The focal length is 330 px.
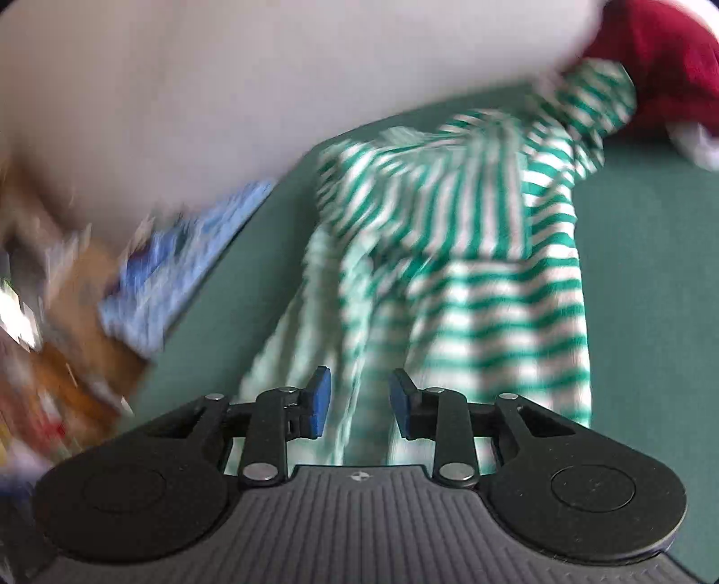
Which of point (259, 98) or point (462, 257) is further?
point (259, 98)

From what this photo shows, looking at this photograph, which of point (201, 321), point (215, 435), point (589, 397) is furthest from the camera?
point (201, 321)

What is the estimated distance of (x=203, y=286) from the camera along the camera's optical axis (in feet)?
1.47

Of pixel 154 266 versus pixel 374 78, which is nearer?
pixel 374 78

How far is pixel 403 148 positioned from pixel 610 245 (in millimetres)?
220

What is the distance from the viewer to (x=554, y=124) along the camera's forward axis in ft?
0.71

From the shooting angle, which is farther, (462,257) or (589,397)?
(462,257)

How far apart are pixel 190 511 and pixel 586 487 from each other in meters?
0.07

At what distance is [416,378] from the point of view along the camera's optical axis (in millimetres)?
168

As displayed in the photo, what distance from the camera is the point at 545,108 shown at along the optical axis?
0.23 meters

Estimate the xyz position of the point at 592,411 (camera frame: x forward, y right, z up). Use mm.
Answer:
(121, 103, -50)

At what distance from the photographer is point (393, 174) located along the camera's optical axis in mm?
280

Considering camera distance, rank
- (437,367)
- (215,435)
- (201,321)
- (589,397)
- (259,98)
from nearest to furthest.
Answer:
1. (215,435)
2. (589,397)
3. (437,367)
4. (201,321)
5. (259,98)

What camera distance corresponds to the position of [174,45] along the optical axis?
45.8cm

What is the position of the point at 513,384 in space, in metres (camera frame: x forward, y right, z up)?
(0.141, 0.068, -0.038)

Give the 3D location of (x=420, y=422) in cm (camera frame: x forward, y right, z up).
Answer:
(9.5, 1.6, -3.7)

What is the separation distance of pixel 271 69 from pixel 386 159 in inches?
15.59

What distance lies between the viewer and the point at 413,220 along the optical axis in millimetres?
220

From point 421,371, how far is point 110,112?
1060 mm

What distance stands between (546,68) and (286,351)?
0.51 m

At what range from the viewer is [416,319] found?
0.19m

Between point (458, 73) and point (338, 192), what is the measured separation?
316 mm

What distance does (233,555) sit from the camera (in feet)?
0.12
